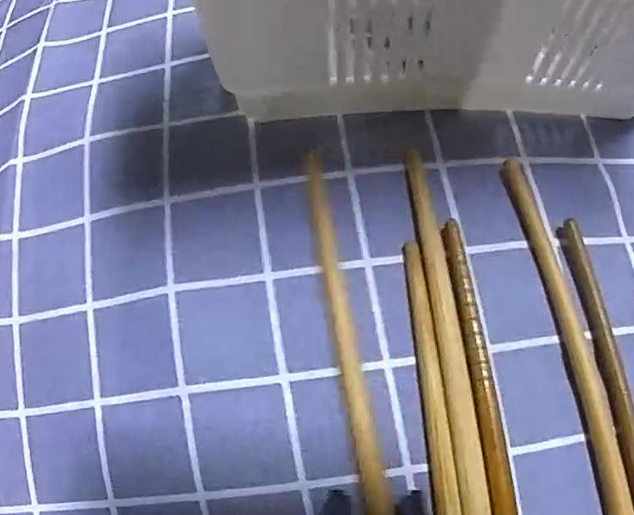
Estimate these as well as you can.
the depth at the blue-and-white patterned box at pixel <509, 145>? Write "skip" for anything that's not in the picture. skip
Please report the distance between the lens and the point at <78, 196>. It's 0.153 m away.
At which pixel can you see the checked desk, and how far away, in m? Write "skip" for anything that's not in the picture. <36, 332>, 0.139 m
